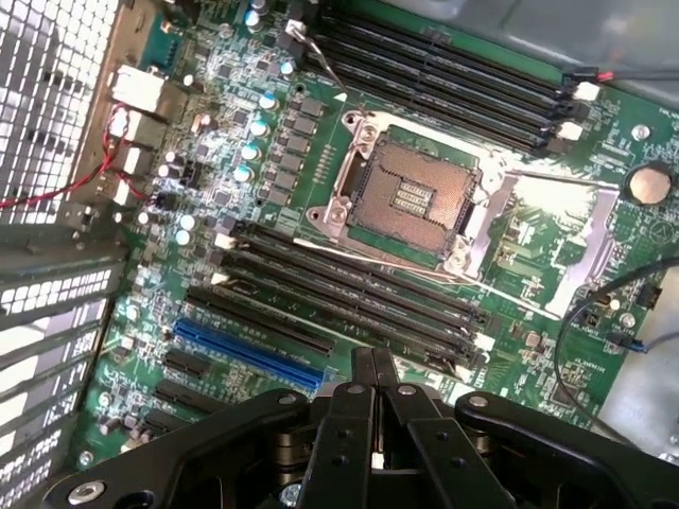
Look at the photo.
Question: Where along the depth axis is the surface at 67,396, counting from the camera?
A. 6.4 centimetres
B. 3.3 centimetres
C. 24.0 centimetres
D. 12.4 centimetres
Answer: C

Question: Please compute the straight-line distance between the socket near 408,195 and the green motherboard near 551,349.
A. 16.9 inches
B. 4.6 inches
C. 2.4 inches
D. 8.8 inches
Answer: B

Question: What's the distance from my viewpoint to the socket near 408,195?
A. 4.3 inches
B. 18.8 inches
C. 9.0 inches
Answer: C

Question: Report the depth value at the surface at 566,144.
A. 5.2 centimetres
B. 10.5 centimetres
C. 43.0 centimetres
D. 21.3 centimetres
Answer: D

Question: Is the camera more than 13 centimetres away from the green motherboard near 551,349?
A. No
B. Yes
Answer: B

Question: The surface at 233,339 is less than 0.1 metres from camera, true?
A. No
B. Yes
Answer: A

